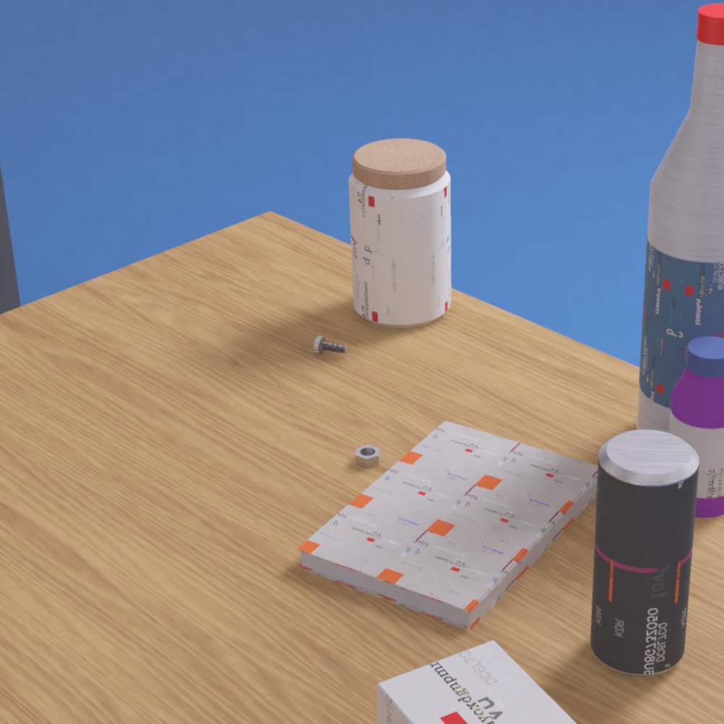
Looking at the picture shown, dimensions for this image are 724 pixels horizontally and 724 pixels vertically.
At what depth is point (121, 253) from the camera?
10.302ft

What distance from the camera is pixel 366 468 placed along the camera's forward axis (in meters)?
1.128

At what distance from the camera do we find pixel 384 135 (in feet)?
11.943

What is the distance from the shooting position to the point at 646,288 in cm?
109.6

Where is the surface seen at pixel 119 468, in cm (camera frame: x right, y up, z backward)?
(-16.6, -7.3, -113.9)

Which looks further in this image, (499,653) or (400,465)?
(400,465)

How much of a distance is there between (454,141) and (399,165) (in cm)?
236.7

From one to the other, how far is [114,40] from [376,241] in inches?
125.06

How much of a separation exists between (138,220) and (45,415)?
2.101m

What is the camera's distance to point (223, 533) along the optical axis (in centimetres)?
106.6

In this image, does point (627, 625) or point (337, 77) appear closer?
point (627, 625)

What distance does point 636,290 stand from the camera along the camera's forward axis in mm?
2933

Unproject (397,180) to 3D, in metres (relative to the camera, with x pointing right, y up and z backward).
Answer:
(0.027, 0.136, -1.246)

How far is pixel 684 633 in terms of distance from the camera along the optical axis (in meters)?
0.929

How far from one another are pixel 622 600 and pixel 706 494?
177 mm

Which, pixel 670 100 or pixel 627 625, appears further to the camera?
pixel 670 100

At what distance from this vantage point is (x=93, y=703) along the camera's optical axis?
92.4cm

